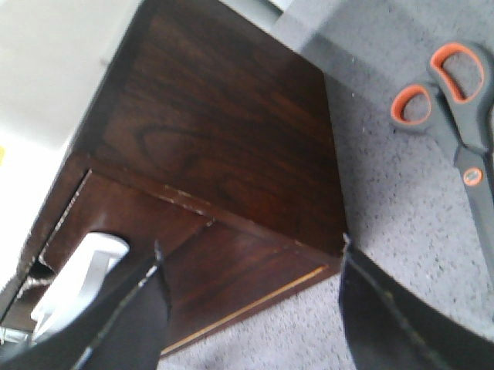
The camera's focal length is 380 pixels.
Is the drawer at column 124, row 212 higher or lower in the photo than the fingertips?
higher

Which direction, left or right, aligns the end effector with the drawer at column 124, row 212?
left

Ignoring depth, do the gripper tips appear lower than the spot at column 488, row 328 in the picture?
no

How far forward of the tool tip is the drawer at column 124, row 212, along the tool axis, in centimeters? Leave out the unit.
10.3

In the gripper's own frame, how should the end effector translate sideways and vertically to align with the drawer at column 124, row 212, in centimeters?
7.4 left and 2.7 down

